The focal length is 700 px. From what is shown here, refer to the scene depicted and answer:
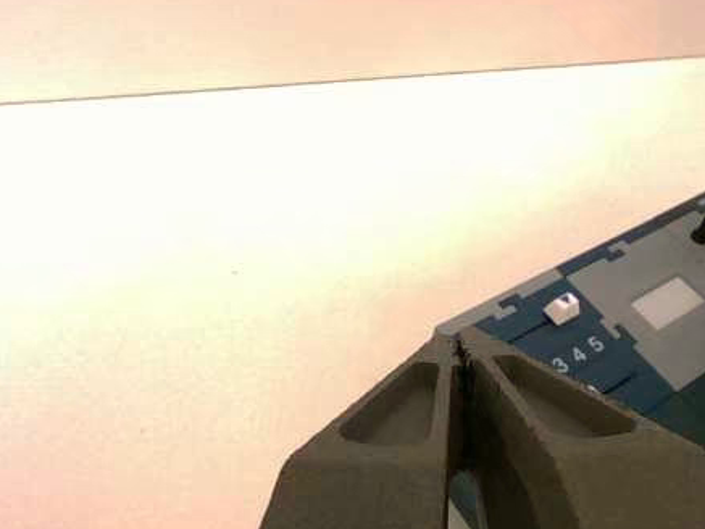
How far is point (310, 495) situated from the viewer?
0.077 m

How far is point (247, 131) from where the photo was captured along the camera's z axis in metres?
0.649

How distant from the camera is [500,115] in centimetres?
69.6

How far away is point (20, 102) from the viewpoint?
65.0 centimetres

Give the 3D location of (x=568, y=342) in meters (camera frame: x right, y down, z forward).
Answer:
(0.129, 0.047, 0.409)

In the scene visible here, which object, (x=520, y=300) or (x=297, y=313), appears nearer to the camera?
(x=520, y=300)

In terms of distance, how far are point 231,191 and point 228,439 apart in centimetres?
22.7

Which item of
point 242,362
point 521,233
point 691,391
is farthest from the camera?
point 521,233

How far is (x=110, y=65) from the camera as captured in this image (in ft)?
2.106

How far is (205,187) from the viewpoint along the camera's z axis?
0.599 metres

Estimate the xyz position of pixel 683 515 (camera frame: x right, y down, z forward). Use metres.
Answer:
(0.034, 0.026, 0.070)

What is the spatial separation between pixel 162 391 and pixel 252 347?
6.5 cm

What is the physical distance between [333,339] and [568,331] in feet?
0.558

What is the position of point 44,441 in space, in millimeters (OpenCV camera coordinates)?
(-186, 107, 444)

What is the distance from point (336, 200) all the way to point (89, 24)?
261mm

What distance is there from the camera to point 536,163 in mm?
649

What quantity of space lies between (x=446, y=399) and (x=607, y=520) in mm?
36

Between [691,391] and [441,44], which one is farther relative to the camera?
[441,44]

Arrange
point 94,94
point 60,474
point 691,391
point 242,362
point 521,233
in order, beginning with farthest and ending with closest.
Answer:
point 94,94 → point 521,233 → point 242,362 → point 60,474 → point 691,391

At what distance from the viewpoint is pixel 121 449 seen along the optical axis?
44.3 cm

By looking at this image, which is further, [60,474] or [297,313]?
[297,313]

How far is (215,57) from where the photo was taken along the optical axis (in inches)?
25.94

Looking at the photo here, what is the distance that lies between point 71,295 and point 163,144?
17.4 cm
